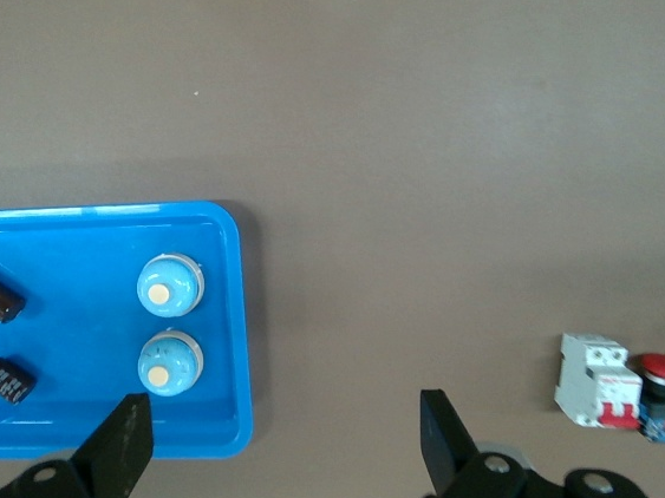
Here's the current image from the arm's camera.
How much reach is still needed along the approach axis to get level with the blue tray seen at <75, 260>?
Around 31.5 centimetres
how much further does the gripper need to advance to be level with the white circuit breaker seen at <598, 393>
Around 21.6 centimetres
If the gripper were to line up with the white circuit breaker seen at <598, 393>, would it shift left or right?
Right
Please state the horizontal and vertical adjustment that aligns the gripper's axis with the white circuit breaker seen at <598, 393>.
25.8 centimetres to the right and 10.6 centimetres down
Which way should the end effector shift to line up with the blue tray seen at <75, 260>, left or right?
Left
